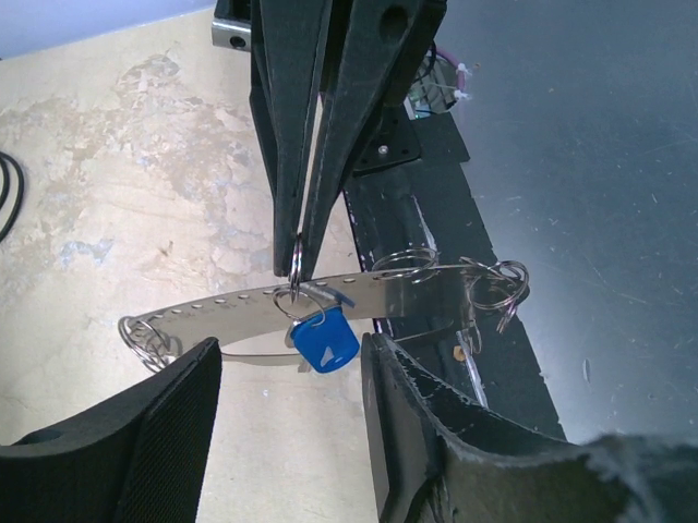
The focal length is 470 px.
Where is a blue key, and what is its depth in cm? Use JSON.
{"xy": [323, 337], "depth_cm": 15.6}
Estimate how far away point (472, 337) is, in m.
0.366
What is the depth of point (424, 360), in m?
0.367
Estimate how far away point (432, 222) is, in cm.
41.8
